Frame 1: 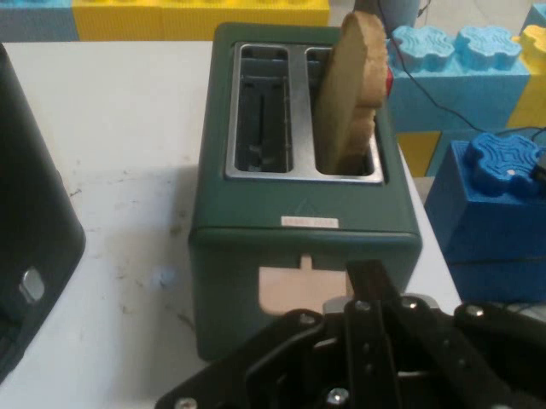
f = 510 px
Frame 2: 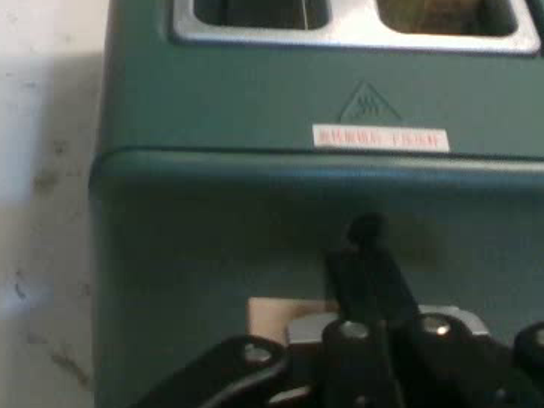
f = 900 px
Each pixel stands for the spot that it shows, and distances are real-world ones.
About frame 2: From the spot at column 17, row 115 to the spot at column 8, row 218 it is 6.0 cm.
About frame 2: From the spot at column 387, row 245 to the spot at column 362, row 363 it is 8.9 cm.
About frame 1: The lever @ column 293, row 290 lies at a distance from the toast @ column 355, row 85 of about 12.3 cm.
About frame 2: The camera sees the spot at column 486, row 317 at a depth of 24.3 cm.
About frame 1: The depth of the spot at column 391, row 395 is 9.8 cm.
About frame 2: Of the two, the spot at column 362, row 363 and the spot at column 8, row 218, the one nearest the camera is the spot at column 362, row 363.
